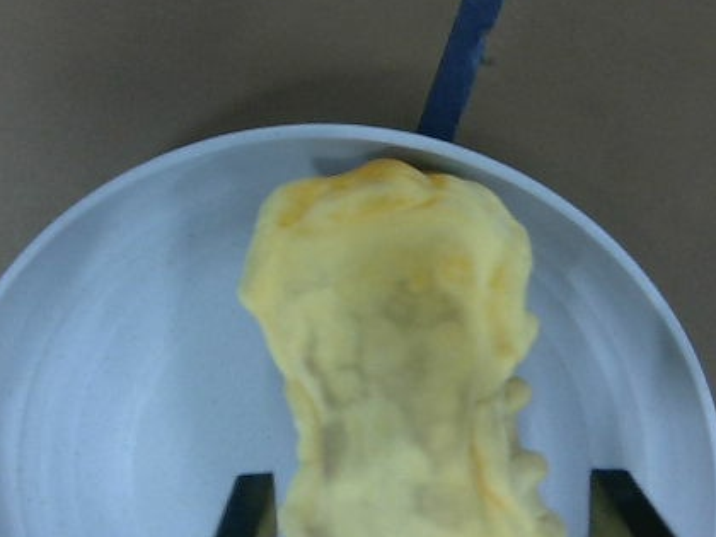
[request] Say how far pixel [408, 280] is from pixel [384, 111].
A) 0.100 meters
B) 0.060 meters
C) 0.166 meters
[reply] B) 0.060 meters
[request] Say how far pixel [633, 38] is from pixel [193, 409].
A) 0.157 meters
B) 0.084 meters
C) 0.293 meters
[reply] A) 0.157 meters
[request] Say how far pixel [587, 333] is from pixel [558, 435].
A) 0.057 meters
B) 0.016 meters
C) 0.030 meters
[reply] C) 0.030 meters
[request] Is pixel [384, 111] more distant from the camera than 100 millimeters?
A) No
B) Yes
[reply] B) Yes
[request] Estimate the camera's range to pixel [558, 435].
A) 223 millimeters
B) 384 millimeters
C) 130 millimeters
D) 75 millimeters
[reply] A) 223 millimeters
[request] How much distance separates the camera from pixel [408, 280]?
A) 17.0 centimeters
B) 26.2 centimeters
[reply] A) 17.0 centimeters
